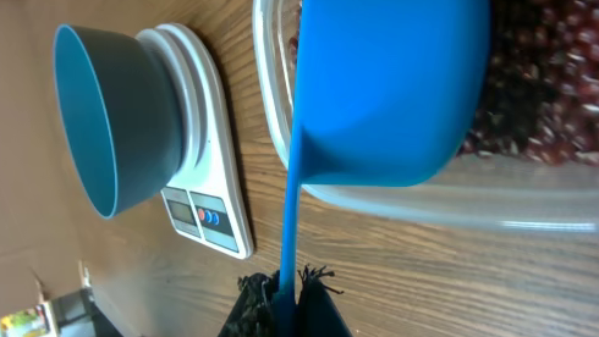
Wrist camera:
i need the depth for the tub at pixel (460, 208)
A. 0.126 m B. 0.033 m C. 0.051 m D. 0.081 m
A. 0.126 m

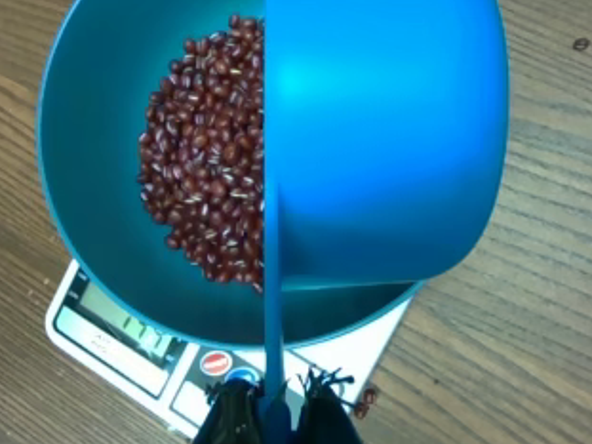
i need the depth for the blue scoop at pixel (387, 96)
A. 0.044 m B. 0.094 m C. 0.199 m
B. 0.094 m

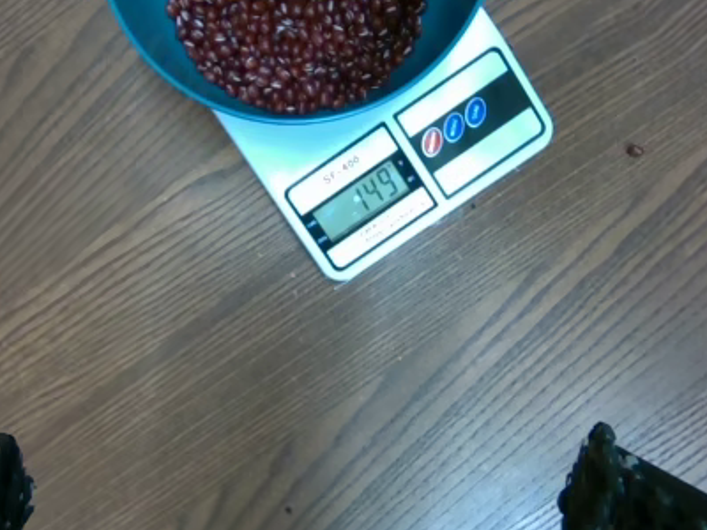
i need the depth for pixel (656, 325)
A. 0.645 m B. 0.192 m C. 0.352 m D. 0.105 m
C. 0.352 m

